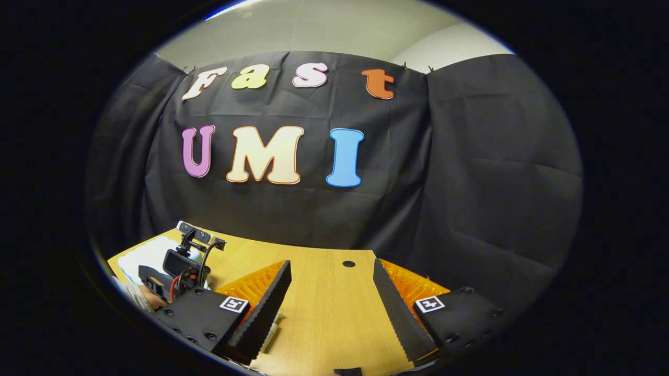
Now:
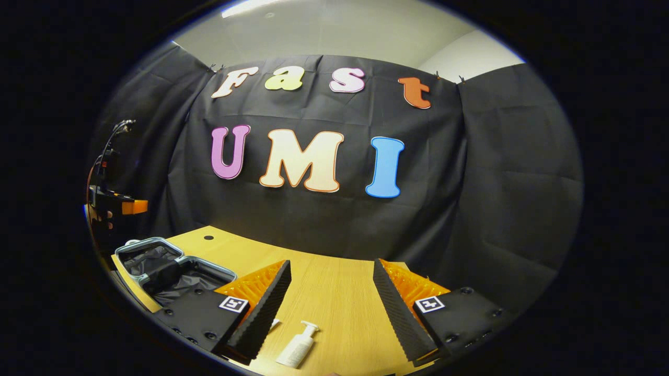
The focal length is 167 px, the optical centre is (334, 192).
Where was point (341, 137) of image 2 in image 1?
[301, 130]
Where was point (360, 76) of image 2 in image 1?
[323, 70]
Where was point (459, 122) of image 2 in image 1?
[423, 111]
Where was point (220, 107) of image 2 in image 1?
[189, 109]
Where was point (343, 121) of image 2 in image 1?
[303, 116]
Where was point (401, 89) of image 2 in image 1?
[364, 81]
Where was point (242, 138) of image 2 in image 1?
[208, 137]
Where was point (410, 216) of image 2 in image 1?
[372, 204]
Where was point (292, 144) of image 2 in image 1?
[255, 140]
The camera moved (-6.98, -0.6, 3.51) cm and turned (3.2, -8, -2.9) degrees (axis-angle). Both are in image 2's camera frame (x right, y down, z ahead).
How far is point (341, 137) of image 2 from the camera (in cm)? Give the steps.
Match in image 1: (301, 130)
Lens distortion: too large to triangulate
Depth ~ 75.5 cm
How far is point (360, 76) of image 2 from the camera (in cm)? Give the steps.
Match in image 1: (323, 70)
Lens distortion: too large to triangulate
Depth ~ 74.3 cm
